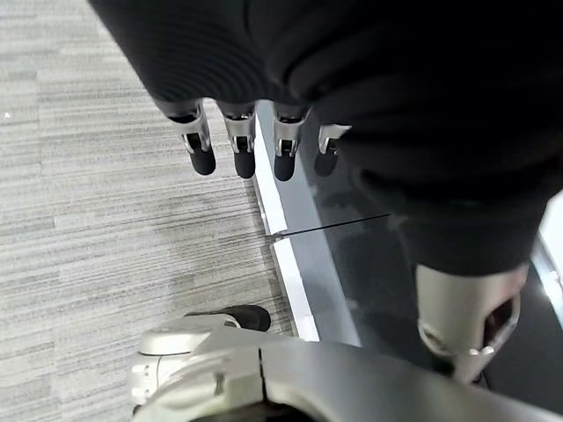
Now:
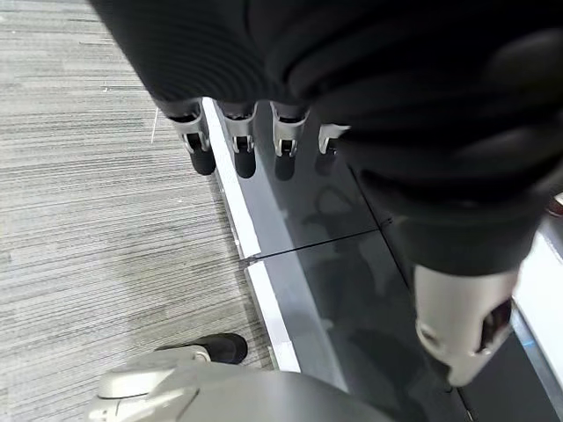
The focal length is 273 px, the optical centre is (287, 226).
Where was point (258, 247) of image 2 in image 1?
[284, 223]
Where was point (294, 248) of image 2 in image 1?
[321, 226]
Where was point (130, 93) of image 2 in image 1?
hidden
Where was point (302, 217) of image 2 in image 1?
[329, 194]
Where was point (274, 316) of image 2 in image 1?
[297, 292]
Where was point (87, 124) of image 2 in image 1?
[120, 93]
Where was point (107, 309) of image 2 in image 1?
[141, 276]
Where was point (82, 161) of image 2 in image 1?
[116, 131]
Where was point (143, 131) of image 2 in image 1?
hidden
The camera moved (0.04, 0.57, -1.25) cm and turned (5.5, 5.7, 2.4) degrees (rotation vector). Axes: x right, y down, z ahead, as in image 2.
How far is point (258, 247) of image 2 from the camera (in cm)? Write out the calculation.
In image 1: (284, 223)
Lens distortion: small
Without the rotation = (284, 223) rotated by (-5.5, -5.7, -2.4) degrees = (257, 250)
Disparity in y = 250 − 247 = 3 px, too small to triangulate
Estimated depth ≈ 55.1 cm
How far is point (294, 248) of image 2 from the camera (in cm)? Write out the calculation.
In image 1: (321, 226)
Lens distortion: small
Without the rotation = (321, 226) rotated by (-5.5, -5.7, -2.4) degrees = (294, 251)
Disparity in y = 251 − 248 = 3 px, too small to triangulate
Estimated depth ≈ 57.8 cm
